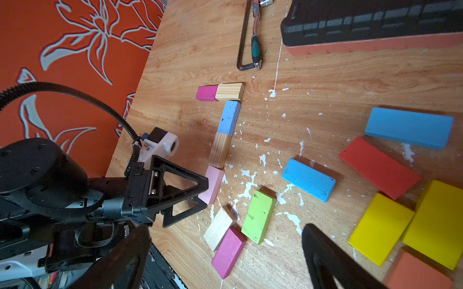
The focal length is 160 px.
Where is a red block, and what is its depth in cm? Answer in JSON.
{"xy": [380, 169], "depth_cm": 16.8}
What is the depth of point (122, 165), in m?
0.538
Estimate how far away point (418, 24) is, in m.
0.157
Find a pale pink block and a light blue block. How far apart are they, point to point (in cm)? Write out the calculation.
Pale pink block: at (214, 174), depth ≈ 29.4 cm
Light blue block: at (230, 112), depth ≈ 30.6 cm
Offset in the image plane ≈ 10.9 cm
Depth offset = 30.6 − 29.4 = 1.2 cm
Total distance = √(offset in the image plane² + depth offset²) = √(10.9² + 1.2²) = 11.0 cm
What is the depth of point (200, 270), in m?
0.278
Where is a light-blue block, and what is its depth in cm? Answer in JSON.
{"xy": [415, 128], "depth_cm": 16.1}
